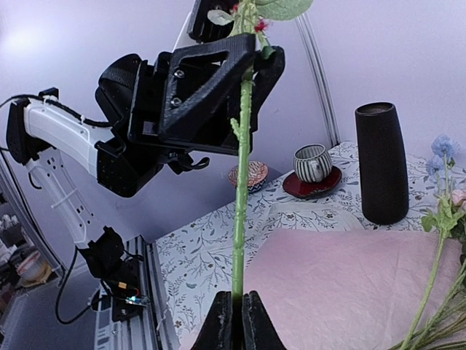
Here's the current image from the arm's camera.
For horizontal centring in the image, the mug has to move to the left.
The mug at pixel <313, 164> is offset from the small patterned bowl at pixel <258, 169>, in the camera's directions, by 12 centimetres to the right, 1 centimetre up and 15 centimetres back.
